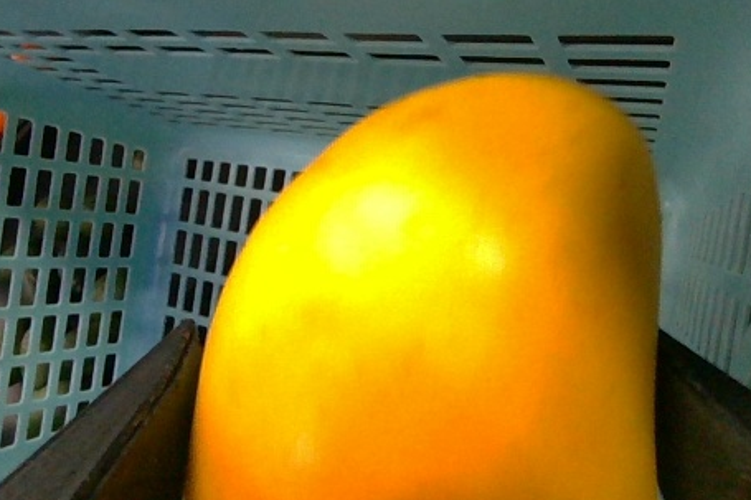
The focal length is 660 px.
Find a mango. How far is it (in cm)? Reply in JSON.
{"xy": [429, 330], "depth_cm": 7.0}
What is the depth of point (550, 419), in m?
0.069
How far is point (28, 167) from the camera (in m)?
0.334
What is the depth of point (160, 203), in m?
0.409
